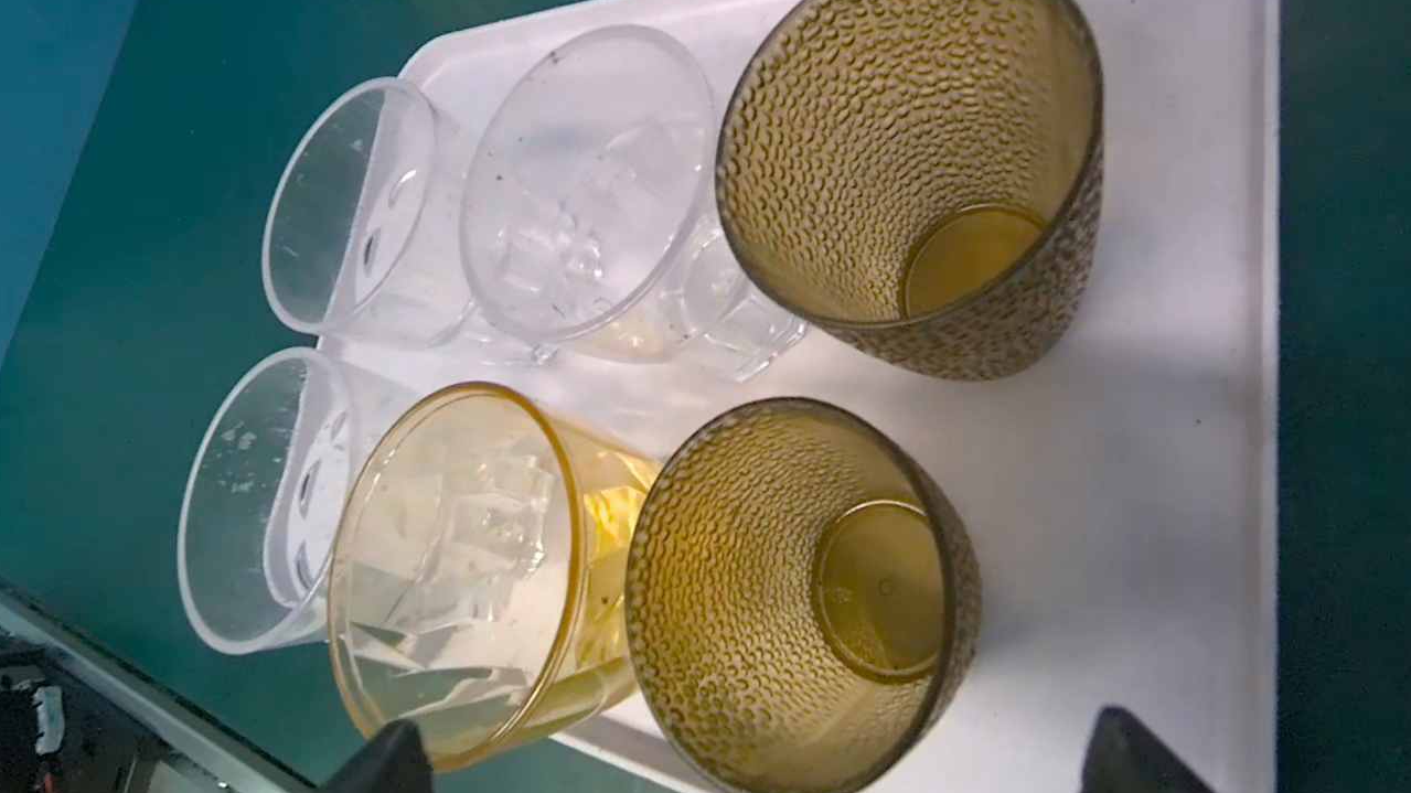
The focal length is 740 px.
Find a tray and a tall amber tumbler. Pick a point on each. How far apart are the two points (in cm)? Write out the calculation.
Tray: at (1104, 463), depth ≈ 20.2 cm
Tall amber tumbler: at (914, 119), depth ≈ 19.8 cm
Gap across the image ≈ 10.1 cm
Depth gap = 20.2 - 19.8 = 0.4 cm
Total distance = √(gap across the image² + depth gap²) = √(10.1² + 0.4²) = 10.1 cm
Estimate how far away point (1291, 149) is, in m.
0.202
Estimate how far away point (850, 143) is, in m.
0.196
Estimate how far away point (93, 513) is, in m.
0.445
